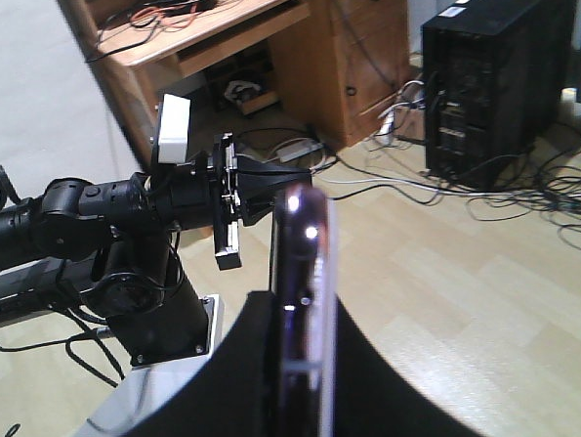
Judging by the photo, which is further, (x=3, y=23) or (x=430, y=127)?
(x=430, y=127)

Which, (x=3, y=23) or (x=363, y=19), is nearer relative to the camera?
(x=3, y=23)

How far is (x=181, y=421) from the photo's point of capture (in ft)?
0.22

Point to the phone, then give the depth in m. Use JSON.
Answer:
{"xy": [303, 241], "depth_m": 0.093}

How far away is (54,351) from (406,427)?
1.75 metres

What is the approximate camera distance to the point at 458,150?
1.72 meters

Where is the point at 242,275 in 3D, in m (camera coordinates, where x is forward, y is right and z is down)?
(1.668, -0.163, 0.195)

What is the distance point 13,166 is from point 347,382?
71.38 inches

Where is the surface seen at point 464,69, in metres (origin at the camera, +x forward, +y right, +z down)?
(1.511, 0.545, -0.466)

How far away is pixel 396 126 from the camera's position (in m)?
2.07

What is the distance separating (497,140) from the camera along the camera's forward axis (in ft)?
5.34

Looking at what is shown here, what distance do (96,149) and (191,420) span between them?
1.85 meters

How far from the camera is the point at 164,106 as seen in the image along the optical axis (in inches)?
15.63

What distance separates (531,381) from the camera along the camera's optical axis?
1.22m

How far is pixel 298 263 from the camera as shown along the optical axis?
0.09 m

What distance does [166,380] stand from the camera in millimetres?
589

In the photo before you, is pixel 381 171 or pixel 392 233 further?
pixel 381 171

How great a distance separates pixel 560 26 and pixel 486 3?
0.32 m
